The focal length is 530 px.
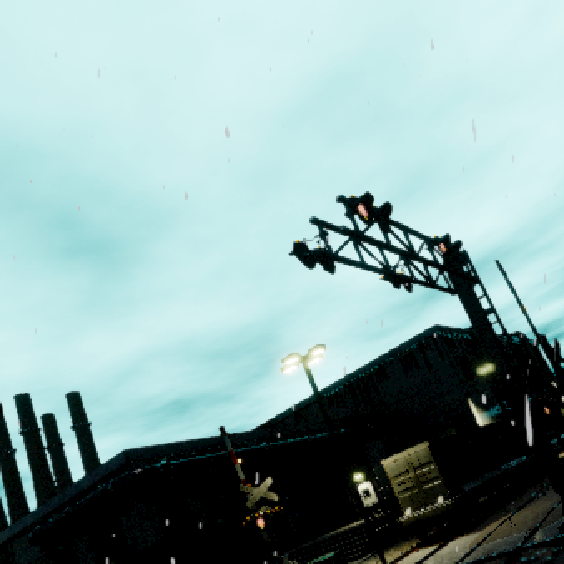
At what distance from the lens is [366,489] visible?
36.7 m

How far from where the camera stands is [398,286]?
14946 millimetres

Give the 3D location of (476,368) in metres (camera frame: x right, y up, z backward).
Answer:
(21.63, -9.96, -56.57)

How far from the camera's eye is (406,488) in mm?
22352

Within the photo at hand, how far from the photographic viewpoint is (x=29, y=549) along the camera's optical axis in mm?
39158

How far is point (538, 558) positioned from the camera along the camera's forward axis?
40.1ft

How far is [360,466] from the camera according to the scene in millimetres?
37304

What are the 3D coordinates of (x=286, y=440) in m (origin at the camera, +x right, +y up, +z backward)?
(0.51, -13.39, -42.43)

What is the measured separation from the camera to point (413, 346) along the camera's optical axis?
173 ft

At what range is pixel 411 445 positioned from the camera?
134ft

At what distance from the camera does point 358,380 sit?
5637 cm
